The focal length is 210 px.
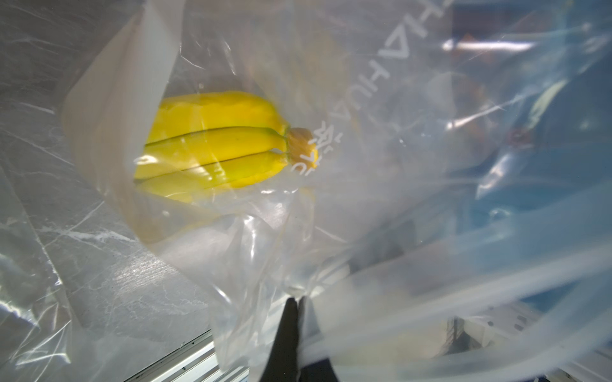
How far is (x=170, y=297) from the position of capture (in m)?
0.254

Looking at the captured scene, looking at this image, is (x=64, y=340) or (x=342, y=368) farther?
(x=64, y=340)

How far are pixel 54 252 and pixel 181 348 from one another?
174 millimetres

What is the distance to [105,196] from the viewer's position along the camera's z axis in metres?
0.207

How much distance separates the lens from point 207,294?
0.278 meters

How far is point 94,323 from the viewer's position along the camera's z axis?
0.220 meters

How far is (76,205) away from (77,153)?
0.148 ft

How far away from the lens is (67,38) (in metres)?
0.177

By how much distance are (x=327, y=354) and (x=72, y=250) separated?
0.856 ft

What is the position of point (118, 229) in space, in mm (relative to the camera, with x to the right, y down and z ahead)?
(-183, 40, 217)

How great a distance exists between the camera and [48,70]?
0.175m

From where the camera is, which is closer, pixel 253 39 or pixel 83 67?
pixel 83 67

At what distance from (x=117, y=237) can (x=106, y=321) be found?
87 mm

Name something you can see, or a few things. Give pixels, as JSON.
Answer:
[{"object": "brown crown", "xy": [301, 145]}]

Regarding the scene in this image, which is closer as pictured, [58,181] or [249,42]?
[58,181]

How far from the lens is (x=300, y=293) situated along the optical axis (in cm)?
30.1

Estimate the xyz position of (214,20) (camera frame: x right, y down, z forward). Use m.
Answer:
(-0.090, -0.167, 0.228)

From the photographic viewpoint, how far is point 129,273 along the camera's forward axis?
229 mm
